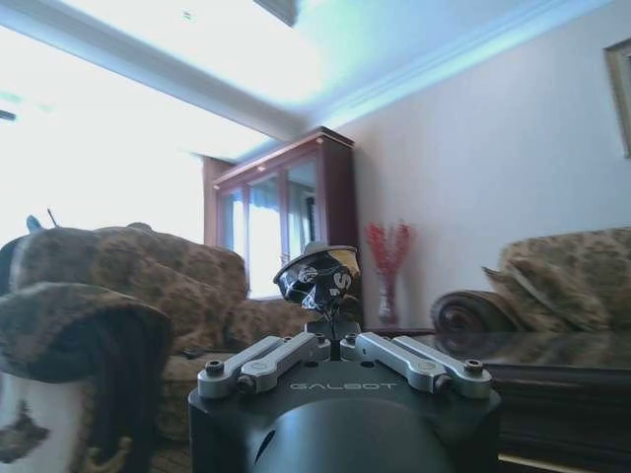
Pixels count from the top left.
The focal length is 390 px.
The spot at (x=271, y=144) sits 386 centimeters from the camera.
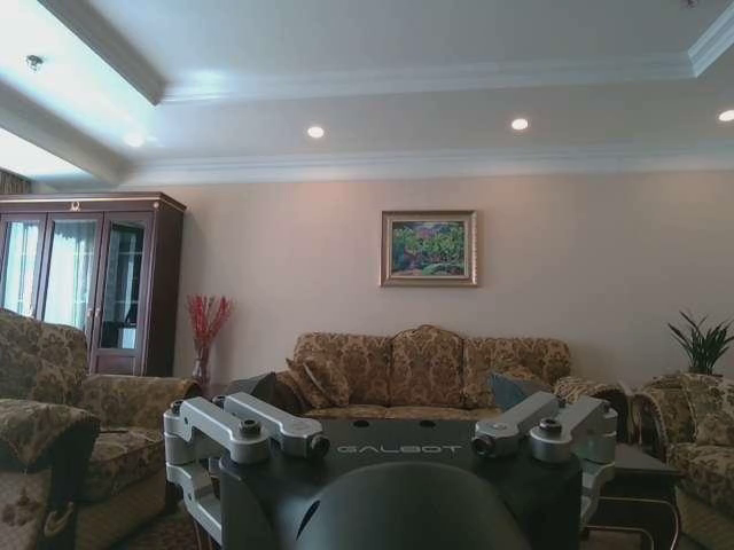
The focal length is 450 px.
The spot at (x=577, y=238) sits 361 centimeters from the camera.
